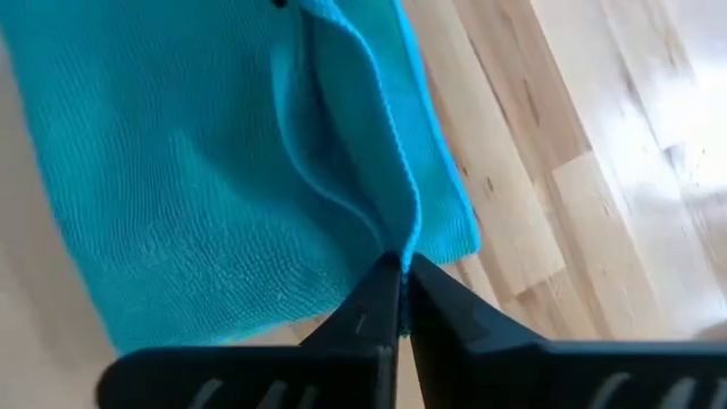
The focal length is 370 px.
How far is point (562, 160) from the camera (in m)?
0.194
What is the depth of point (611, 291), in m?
0.197
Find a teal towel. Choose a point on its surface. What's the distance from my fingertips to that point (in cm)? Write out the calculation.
Where the fingertips would meet: at (400, 268), depth ≈ 10.9 cm
Teal towel: at (245, 160), depth ≈ 15.3 cm
Ahead = object depth − fingertip depth = 15.3 − 10.9 = 4.4 cm
Right of the fingertips ≈ -6.0 cm
Down from the fingertips ≈ -3.7 cm
Straight-line distance = √(ahead² + right² + down²) = √(4.4² + (-6.0)² + (-3.7)²) = 8.3 cm
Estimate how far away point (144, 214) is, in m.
0.144
